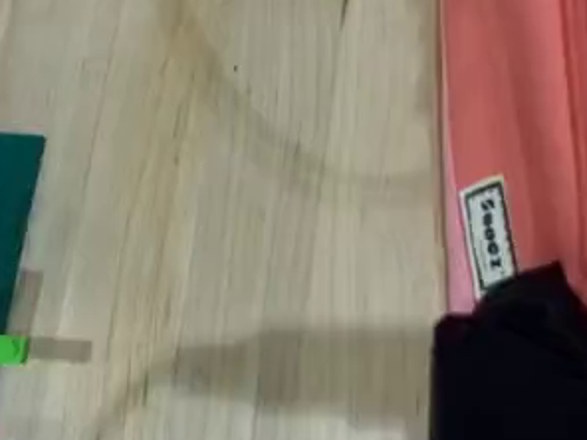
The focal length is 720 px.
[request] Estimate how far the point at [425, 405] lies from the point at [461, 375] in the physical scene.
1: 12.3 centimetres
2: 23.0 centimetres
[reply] 1: 12.3 centimetres
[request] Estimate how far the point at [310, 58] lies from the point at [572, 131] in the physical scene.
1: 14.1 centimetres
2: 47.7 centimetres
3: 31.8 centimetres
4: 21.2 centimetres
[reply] 1: 14.1 centimetres
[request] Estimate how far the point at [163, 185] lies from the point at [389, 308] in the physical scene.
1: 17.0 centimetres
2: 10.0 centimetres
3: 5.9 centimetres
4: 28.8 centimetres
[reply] 2: 10.0 centimetres
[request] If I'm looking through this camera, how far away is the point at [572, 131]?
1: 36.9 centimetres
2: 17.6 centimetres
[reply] 2: 17.6 centimetres
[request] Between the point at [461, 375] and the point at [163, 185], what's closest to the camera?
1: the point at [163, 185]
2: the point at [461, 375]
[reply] 2: the point at [461, 375]
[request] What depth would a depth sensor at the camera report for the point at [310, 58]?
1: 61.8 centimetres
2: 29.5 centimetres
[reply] 2: 29.5 centimetres
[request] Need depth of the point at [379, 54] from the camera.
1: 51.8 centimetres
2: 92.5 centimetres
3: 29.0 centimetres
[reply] 3: 29.0 centimetres
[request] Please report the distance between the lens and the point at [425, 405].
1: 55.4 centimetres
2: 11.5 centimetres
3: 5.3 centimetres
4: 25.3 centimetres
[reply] 4: 25.3 centimetres
